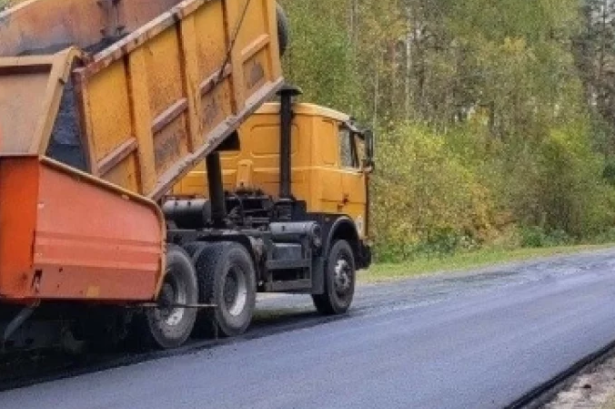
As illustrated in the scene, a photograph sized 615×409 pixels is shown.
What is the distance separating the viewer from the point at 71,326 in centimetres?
870

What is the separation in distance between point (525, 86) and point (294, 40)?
54.9 ft

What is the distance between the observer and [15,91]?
316 inches

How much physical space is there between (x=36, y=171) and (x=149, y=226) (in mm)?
1586

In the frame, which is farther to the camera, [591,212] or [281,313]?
[591,212]

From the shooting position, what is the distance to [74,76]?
8022mm

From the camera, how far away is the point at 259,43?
10783 mm

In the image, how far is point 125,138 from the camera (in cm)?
877

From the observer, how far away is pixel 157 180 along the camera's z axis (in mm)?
9213

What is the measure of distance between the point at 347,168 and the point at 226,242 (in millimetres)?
3370

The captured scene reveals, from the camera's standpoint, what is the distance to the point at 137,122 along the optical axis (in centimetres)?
888

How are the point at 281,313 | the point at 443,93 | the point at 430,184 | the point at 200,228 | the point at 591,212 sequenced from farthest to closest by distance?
the point at 591,212 → the point at 443,93 → the point at 430,184 → the point at 281,313 → the point at 200,228

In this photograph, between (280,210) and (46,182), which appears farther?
(280,210)

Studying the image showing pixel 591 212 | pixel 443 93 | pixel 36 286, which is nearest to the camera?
pixel 36 286

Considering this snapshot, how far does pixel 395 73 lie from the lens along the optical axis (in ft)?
114

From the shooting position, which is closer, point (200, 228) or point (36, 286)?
point (36, 286)

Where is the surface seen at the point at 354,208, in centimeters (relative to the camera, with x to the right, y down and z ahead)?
(60, 5, 1366)

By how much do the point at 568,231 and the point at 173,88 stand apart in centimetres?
3640

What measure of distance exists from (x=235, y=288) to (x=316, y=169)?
2.54 m

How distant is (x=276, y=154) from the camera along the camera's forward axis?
41.6 ft

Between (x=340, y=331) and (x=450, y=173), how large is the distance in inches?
811

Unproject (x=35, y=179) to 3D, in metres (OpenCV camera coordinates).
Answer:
(-1.85, -0.17, 7.26)

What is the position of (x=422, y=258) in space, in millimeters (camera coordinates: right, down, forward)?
(3006, 1400, 27987)
